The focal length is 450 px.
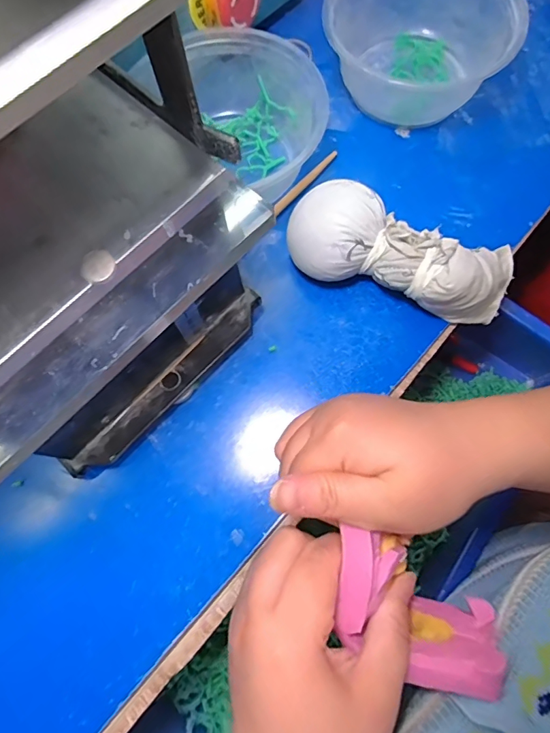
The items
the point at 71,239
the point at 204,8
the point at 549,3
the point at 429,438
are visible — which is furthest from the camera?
the point at 549,3

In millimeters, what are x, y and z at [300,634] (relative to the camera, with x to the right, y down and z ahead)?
(11, 110, 190)

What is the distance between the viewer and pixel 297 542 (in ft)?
0.707

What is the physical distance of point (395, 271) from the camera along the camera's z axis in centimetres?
27.5

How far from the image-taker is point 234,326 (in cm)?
29.2

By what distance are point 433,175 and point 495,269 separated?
0.099 metres

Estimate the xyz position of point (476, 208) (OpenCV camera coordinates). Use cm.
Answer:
(14.7, -11.6, 32.5)

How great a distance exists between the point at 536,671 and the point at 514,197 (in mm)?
292

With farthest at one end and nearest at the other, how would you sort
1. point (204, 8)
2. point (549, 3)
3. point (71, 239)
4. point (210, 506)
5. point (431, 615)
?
point (549, 3) > point (204, 8) > point (210, 506) > point (431, 615) > point (71, 239)

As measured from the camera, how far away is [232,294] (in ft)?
0.932

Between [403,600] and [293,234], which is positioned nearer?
[403,600]

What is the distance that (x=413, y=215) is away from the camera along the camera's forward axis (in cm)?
32.9

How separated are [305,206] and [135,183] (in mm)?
144

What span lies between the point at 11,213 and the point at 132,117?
0.191ft

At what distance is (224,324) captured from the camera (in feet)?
0.965

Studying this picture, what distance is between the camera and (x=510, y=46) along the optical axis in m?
0.299

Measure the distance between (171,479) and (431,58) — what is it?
36.3cm

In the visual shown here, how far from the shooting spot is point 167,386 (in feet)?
0.934

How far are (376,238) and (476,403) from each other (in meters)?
0.116

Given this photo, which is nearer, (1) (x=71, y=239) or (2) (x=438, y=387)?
(1) (x=71, y=239)

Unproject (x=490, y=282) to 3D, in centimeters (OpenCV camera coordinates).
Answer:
(13.4, -5.2, 27.8)

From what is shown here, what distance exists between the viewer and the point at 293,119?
0.324 m
